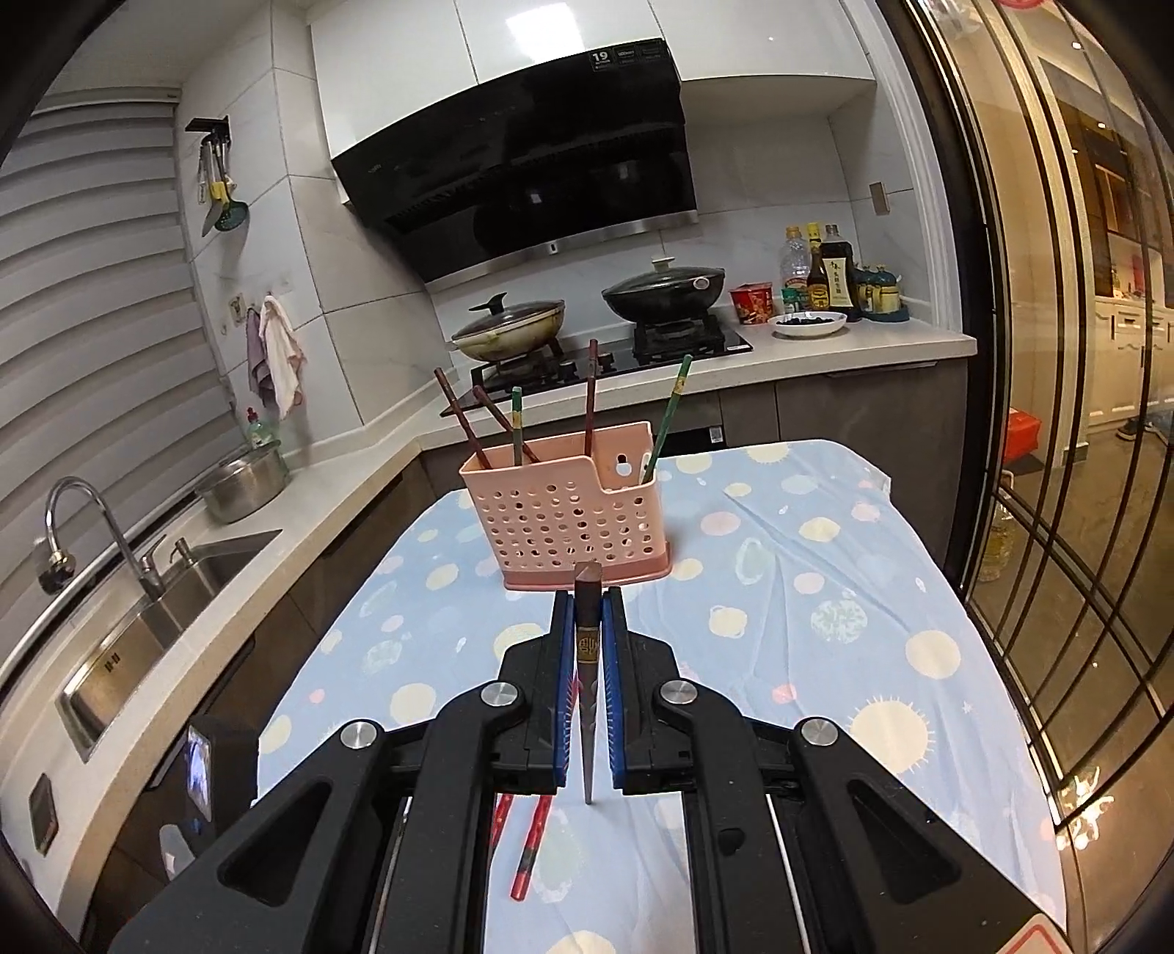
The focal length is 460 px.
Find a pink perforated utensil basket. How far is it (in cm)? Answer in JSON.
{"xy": [572, 508], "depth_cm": 42.4}
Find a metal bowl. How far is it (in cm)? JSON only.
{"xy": [254, 475], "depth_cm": 86.0}
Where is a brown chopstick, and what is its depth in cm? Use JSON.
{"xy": [478, 392], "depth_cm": 44.8}
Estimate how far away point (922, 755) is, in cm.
20.3
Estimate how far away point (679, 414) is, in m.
0.911
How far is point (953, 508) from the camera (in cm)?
91.9
